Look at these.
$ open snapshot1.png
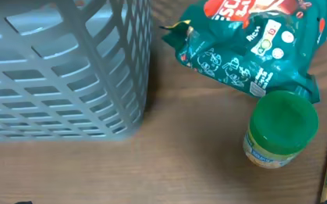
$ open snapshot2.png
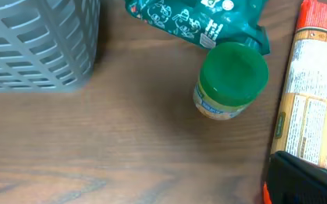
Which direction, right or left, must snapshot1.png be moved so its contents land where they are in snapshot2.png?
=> left
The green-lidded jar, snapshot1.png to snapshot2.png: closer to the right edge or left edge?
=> left edge
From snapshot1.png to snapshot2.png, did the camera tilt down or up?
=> down
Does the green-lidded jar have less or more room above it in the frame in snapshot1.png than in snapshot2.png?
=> more
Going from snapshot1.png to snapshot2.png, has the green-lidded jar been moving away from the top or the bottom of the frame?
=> the bottom
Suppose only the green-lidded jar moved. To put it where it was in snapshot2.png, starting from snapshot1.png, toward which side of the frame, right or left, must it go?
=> left
